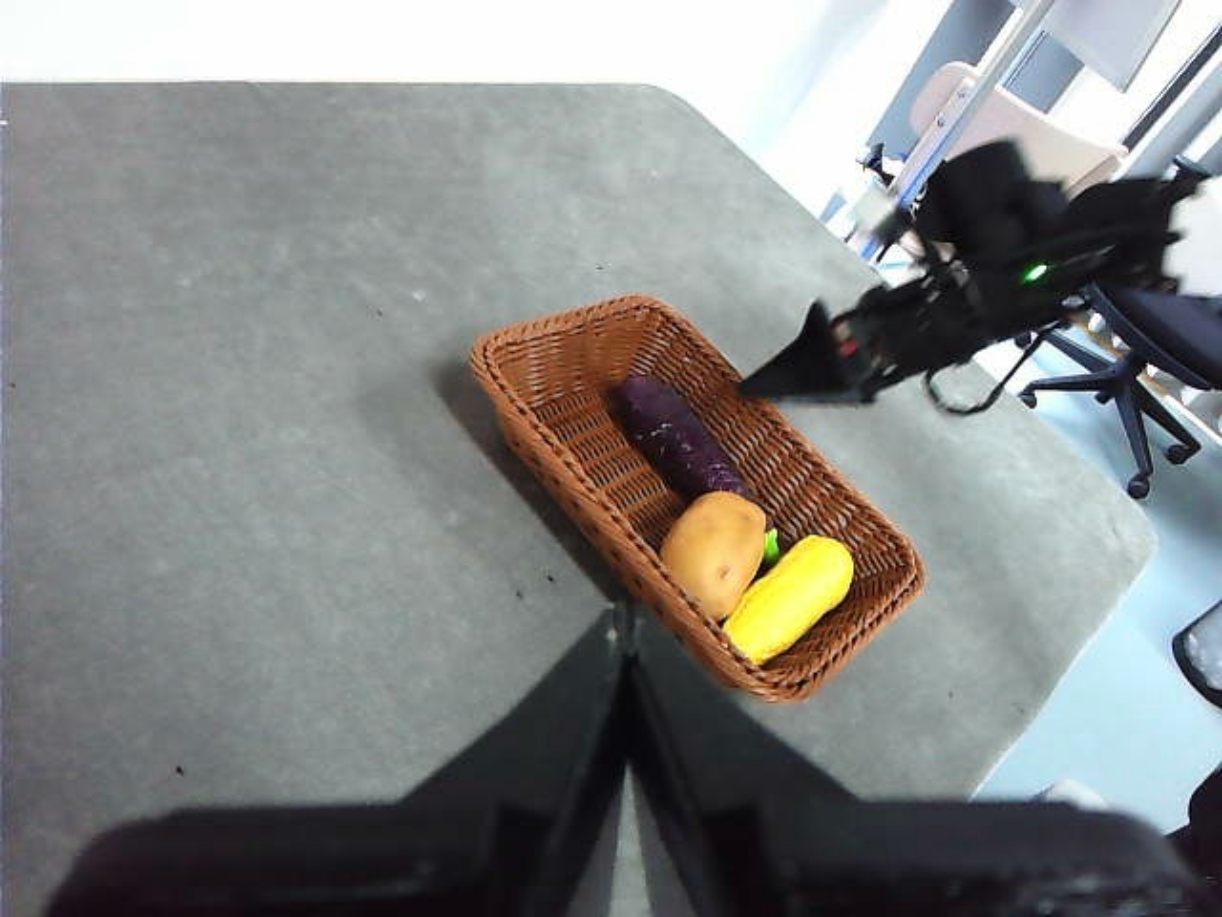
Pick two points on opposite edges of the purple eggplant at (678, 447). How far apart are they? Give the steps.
Actual size ≈ 4.3 cm
Edge pixels: (656, 465), (704, 427)
Apparent size = √((704 - 656)² + (465 - 427)²) = 61 px
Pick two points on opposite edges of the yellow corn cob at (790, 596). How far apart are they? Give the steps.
Actual size ≈ 3.9 cm
Edge pixels: (769, 573), (815, 622)
Apparent size = √((815 - 769)² + (622 - 573)²) = 67 px
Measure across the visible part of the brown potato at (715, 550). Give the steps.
Actual size ≈ 5.5 cm
Edge pixels: (674, 524), (753, 573)
Apparent size = √((753 - 674)² + (573 - 524)²) = 93 px
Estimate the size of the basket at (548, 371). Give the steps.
Actual size ≈ 28.4 cm
Edge pixels: (525, 321), (854, 650)
Apparent size = √((854 - 525)² + (650 - 321)²) = 465 px
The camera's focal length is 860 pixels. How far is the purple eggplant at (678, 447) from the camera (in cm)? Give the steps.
Distance = focal length · actual size / apparent size = 860 · 4.3 / 61 = 60.6 cm
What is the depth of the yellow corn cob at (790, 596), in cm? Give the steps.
Distance = focal length · actual size / apparent size = 860 · 3.9 / 67 = 50.1 cm
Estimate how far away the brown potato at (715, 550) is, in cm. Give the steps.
Distance = focal length · actual size / apparent size = 860 · 5.5 / 93 = 50.9 cm
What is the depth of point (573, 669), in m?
0.106
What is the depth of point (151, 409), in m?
0.490
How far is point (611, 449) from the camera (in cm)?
60.3
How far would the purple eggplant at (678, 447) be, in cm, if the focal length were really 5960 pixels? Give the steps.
Distance = focal length · actual size / apparent size = 5960 · 4.3 / 61 = 420.1 cm
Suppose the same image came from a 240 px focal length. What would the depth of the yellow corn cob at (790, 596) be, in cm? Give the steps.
Distance = focal length · actual size / apparent size = 240 · 3.9 / 67 = 14.0 cm
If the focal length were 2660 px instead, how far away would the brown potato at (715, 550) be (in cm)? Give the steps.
Distance = focal length · actual size / apparent size = 2660 · 5.5 / 93 = 157.3 cm
